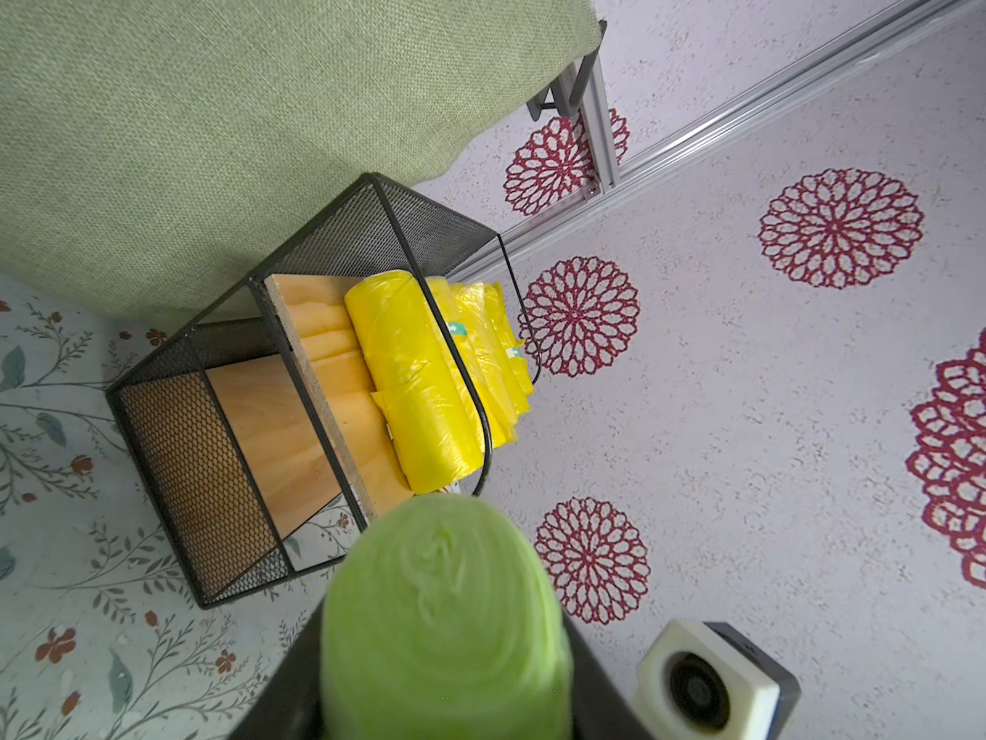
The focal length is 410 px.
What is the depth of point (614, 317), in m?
0.697
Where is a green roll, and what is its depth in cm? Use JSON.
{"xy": [421, 666], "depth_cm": 6.2}
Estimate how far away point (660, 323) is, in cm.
66.1
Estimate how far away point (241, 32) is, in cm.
18.3
